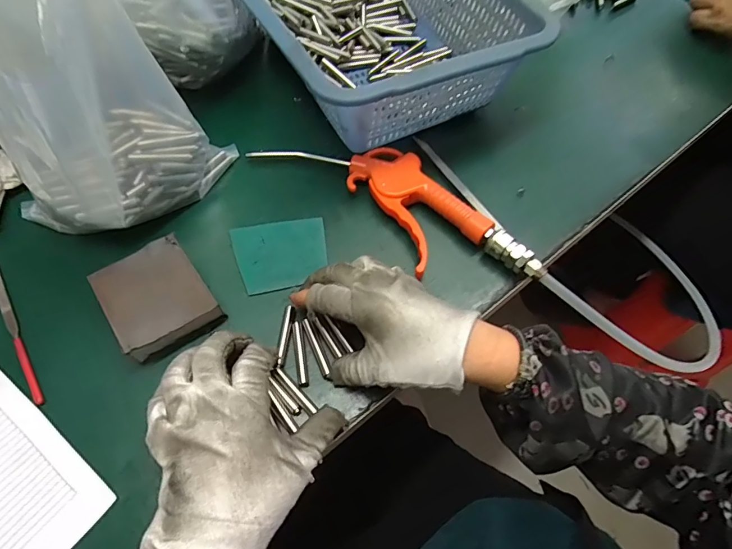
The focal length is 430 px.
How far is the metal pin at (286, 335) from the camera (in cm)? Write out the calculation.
Endpoints: (291, 305), (278, 366)
Real size ~ 4.7 cm
Size in pixels = sqrt((291 - 278)**2 + (366 - 305)**2) = 62 px
Distance = focal length * real size / size in pixels = 430 * 4.7 / 62 = 32.6 cm
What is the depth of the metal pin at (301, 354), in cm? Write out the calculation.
Endpoints: (296, 320), (304, 387)
Real size ~ 4.9 cm
Size in pixels = sqrt((304 - 296)**2 + (387 - 320)**2) = 67 px
Distance = focal length * real size / size in pixels = 430 * 4.9 / 67 = 31.4 cm
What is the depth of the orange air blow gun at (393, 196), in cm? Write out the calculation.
Endpoints: (246, 153), (542, 275)
Real size ~ 28.4 cm
Size in pixels = sqrt((542 - 246)**2 + (275 - 153)**2) = 320 px
Distance = focal length * real size / size in pixels = 430 * 28.4 / 320 = 38.2 cm
